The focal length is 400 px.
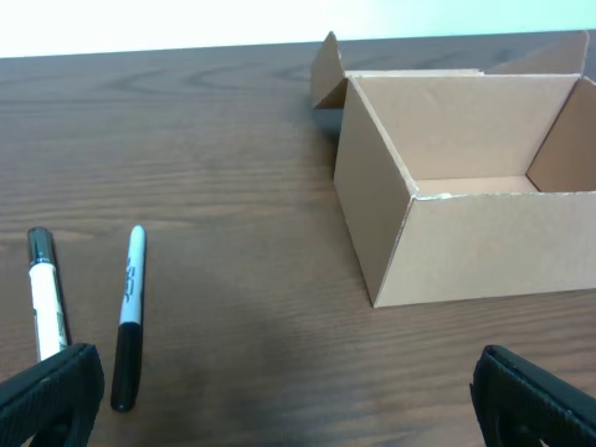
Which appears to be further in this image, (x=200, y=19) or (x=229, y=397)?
(x=200, y=19)

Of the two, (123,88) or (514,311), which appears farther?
(123,88)

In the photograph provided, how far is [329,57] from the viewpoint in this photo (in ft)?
1.06

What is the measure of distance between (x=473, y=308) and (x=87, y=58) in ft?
1.76

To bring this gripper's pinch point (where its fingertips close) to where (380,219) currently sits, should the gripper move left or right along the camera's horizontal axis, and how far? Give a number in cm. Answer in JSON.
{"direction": "right", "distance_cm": 5.5}

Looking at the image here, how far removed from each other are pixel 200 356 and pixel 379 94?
0.22 m

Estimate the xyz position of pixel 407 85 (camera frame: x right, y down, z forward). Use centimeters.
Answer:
(8.2, -10.4, 30.6)

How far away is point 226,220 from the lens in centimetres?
32.2

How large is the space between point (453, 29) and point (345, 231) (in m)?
0.52

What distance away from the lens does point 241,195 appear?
0.34 metres

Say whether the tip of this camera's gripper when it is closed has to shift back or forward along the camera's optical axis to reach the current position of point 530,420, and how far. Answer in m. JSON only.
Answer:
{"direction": "back", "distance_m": 0.017}

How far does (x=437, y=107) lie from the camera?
32.4 cm

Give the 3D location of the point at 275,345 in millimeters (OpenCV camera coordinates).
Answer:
(-14, 75, 247)

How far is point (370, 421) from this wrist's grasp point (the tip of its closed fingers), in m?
0.15

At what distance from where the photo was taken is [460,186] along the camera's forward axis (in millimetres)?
373

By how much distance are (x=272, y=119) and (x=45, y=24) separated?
0.33 meters

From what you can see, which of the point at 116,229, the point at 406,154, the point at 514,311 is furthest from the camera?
the point at 406,154

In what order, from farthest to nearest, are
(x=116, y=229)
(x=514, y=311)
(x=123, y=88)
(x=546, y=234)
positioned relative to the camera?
(x=123, y=88) > (x=116, y=229) > (x=514, y=311) > (x=546, y=234)

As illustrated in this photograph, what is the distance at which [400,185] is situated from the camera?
22.0 centimetres

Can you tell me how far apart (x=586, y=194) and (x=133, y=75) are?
0.48m

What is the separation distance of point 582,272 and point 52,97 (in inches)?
20.86

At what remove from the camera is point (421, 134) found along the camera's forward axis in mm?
341

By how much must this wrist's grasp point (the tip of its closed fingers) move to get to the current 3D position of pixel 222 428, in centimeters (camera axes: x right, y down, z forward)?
(-3.6, 7.5, 11.6)

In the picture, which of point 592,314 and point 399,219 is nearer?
point 399,219

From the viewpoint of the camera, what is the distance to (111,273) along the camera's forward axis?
0.908 feet

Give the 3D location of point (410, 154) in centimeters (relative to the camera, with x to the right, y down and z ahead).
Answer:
(9.7, -6.0, 35.4)

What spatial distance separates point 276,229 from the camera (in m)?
0.32
